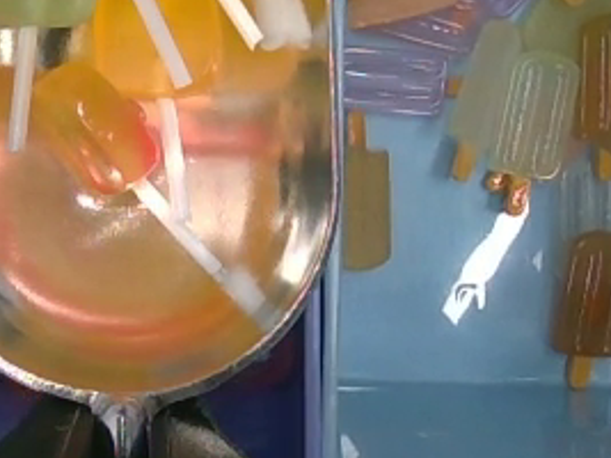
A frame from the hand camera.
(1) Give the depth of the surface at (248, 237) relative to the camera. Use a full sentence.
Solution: Relative to the camera, the surface at (248, 237) sits at a depth of 11.9 cm.
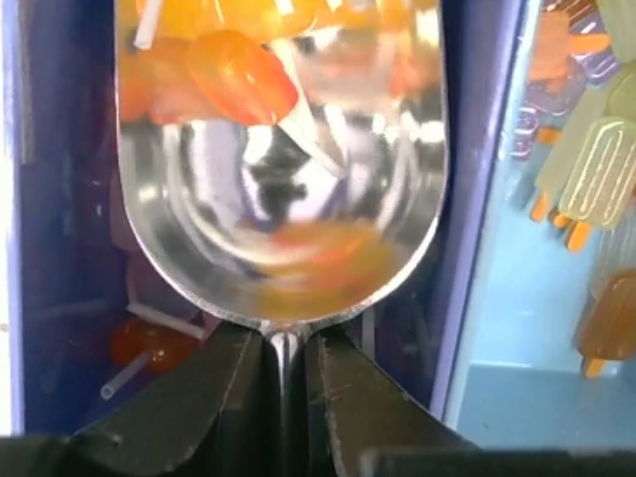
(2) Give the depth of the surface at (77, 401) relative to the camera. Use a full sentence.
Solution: Relative to the camera, the surface at (77, 401) sits at a depth of 14.6 cm.
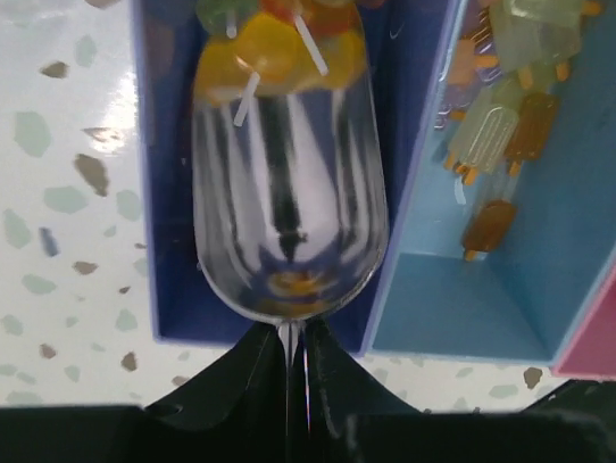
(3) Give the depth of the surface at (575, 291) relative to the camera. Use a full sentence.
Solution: Relative to the camera, the surface at (575, 291) sits at a depth of 15.8 cm.
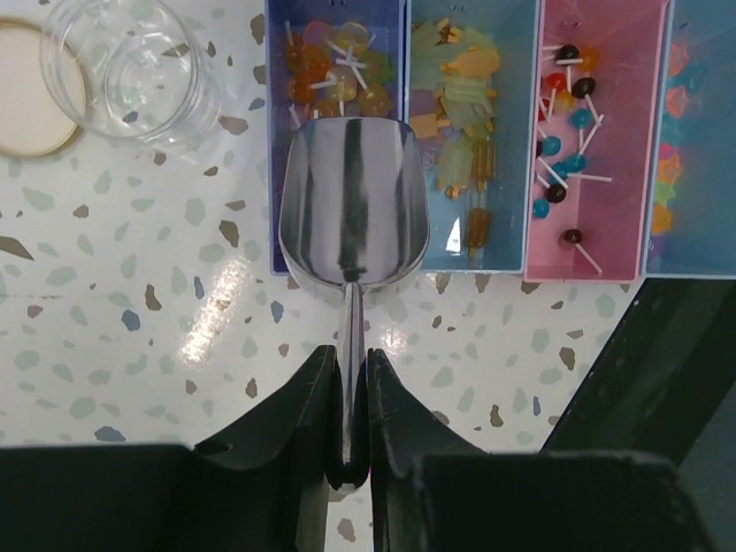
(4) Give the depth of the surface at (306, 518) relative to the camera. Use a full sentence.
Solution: Relative to the camera, the surface at (306, 518) sits at a depth of 7.5 cm.
